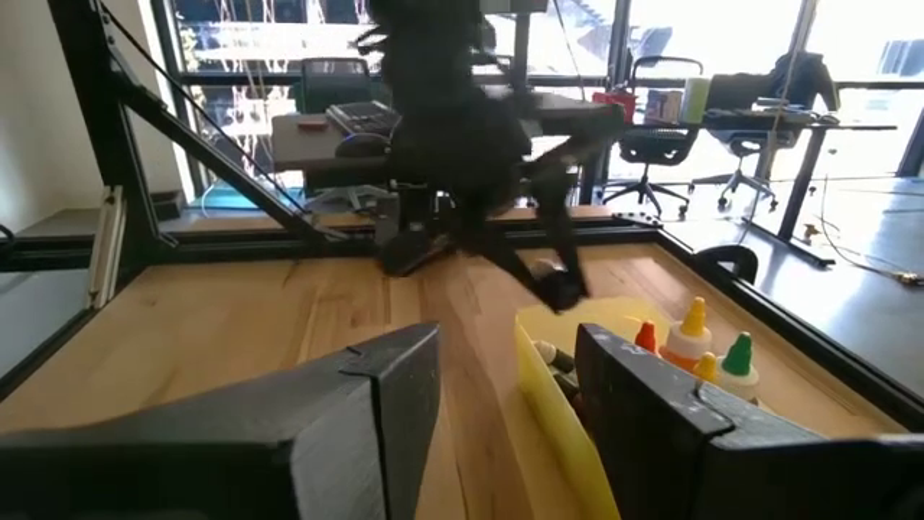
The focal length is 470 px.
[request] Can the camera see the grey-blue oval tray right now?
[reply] no
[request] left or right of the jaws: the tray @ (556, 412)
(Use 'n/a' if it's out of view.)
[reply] right
